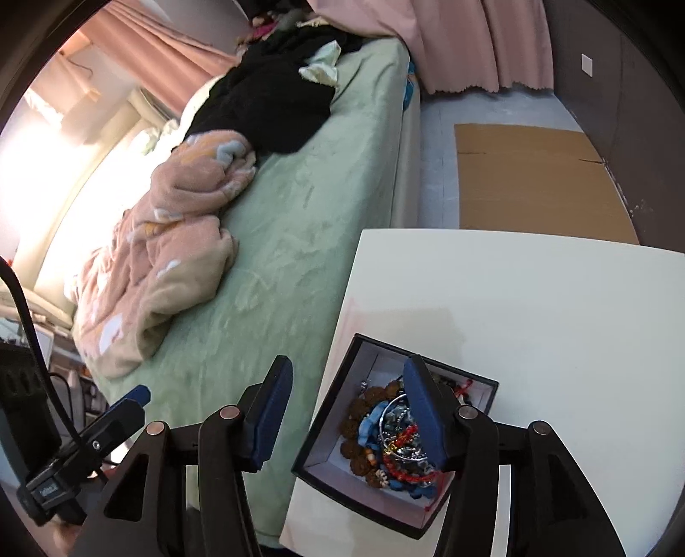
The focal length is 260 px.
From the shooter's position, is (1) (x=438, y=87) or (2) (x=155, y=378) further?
(1) (x=438, y=87)

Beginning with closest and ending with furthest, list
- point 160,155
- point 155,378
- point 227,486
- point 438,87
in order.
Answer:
point 227,486 < point 155,378 < point 438,87 < point 160,155

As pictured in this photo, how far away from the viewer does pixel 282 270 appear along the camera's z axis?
31.7 centimetres

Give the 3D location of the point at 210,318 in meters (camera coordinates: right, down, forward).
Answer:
(-0.191, 0.034, 0.338)

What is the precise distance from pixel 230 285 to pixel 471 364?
319mm

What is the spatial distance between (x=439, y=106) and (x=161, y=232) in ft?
4.46

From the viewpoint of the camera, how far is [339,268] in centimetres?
29.8

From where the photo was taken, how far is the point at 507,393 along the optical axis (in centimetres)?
17.1

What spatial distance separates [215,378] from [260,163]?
1.365 feet

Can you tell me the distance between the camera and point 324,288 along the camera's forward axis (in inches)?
11.46

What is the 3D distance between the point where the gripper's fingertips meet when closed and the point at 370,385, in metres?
0.09

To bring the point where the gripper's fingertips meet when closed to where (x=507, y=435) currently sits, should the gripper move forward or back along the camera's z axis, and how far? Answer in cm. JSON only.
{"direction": "back", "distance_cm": 6.3}

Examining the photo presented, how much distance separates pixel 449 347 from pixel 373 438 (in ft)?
0.32

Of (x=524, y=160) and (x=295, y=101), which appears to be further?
(x=524, y=160)

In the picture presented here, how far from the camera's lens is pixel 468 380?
0.15m

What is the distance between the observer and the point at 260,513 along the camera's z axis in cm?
19.8

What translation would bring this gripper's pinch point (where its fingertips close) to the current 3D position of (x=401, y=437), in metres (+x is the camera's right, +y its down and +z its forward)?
(0.036, 0.059, 0.026)

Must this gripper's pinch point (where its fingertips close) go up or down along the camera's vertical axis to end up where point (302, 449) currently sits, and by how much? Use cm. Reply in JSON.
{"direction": "down", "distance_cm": 7.5}

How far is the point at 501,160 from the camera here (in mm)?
782

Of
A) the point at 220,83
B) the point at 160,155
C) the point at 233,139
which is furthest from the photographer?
the point at 160,155

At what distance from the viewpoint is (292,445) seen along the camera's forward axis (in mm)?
224

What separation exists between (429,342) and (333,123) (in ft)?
1.57

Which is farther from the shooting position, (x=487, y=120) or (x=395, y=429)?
(x=487, y=120)

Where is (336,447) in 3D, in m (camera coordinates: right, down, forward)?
(-0.008, 0.129, 0.198)

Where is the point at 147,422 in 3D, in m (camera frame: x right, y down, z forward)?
(-0.344, 0.221, 0.321)

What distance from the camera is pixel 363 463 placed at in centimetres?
17.6

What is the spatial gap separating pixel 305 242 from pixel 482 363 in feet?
0.81
